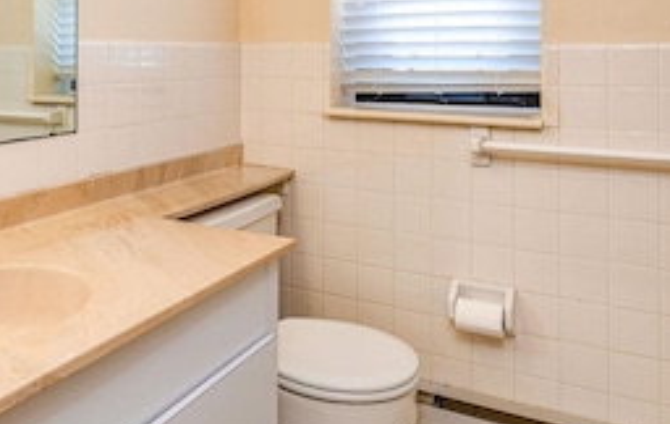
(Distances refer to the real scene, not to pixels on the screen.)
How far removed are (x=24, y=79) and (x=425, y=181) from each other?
45.9 inches

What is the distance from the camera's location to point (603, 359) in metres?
1.97

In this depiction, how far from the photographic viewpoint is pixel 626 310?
1.92m

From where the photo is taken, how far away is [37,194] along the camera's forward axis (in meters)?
1.46

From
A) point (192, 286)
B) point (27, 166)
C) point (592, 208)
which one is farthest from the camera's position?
point (592, 208)

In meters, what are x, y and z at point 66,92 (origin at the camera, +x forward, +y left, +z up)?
(1.54, 0.66, 0.29)

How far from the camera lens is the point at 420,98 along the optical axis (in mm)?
2122

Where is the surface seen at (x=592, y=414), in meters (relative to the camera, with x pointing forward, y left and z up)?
(2.01, -0.65, -0.50)

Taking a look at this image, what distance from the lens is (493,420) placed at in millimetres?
2067

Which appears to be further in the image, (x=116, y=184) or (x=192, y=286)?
(x=116, y=184)

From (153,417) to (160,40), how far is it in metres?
1.11

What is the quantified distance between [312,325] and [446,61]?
2.87ft

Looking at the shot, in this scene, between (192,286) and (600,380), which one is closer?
(192,286)

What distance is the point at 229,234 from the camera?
4.67 feet

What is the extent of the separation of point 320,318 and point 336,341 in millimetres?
362

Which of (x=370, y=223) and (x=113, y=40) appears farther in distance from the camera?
(x=370, y=223)

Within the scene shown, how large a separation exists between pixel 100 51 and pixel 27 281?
0.69m

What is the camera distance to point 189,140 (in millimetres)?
1989

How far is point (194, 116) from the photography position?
200cm

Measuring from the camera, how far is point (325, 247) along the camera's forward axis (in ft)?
7.28

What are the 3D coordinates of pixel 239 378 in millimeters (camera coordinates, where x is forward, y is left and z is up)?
(1301, 187, -293)

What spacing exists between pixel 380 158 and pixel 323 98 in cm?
26

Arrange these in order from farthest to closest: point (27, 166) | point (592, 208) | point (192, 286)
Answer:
1. point (592, 208)
2. point (27, 166)
3. point (192, 286)
